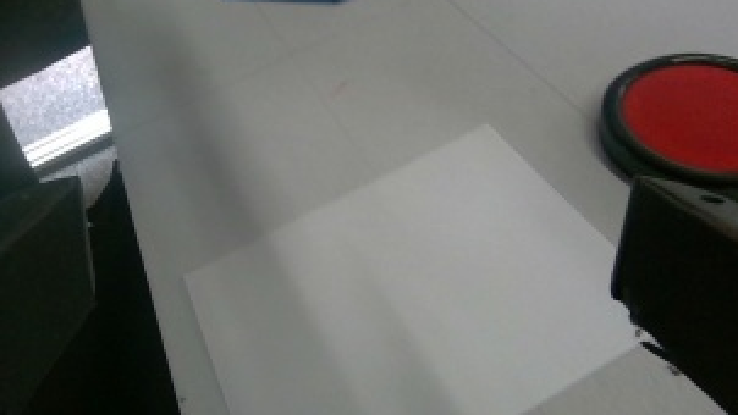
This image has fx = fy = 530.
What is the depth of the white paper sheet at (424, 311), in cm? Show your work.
True size ≈ 14.6 cm
Edge pixels: (231, 408), (592, 228)
Size in pixels = √((592 - 231)² + (408 - 228)²) = 403 px
Distance from the camera = focal length × true size / size in pixels = 530 × 14.6 / 403 = 19.2 cm
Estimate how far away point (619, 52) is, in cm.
24.4
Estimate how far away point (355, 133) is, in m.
0.25
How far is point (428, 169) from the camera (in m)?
0.23
